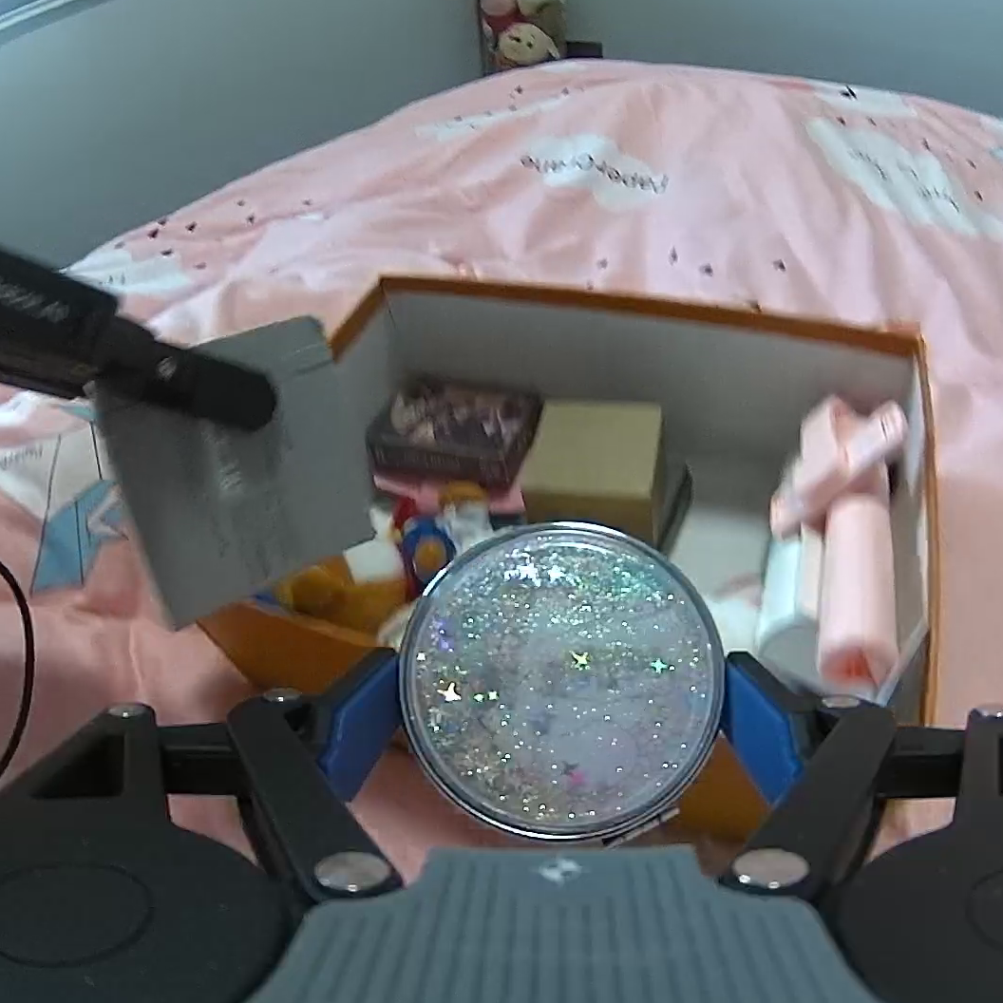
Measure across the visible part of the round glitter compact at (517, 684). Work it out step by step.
Physical size: about 6.0 cm
Endpoints: (399, 688), (723, 678)
Apparent size = sqrt((723 - 399)^2 + (688 - 678)^2) = 324 px
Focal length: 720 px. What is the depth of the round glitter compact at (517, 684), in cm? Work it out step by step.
Distance from the camera = focal length * physical size / apparent size = 720 * 6.0 / 324 = 13.3 cm
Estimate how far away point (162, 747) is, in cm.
7.9
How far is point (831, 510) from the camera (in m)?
0.279
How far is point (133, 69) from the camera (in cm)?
109.4
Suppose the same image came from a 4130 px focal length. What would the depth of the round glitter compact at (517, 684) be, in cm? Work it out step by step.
Distance from the camera = focal length * physical size / apparent size = 4130 * 6.0 / 324 = 76.5 cm
